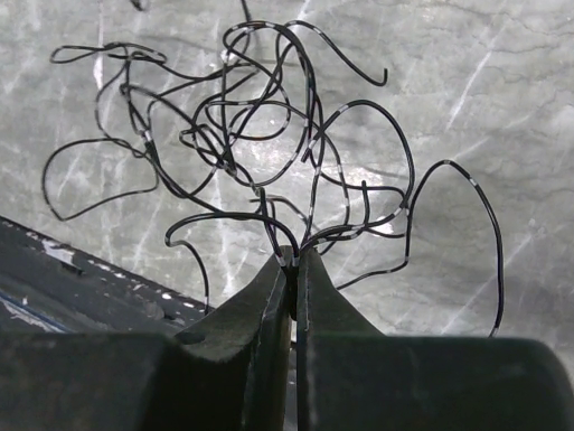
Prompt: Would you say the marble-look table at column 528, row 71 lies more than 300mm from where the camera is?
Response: No.

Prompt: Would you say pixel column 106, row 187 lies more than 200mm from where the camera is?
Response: Yes.

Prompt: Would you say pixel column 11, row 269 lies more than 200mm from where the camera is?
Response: Yes.

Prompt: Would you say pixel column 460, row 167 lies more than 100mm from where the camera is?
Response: Yes.

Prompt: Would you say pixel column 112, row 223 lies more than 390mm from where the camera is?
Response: No.

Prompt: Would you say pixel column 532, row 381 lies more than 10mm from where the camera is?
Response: Yes.

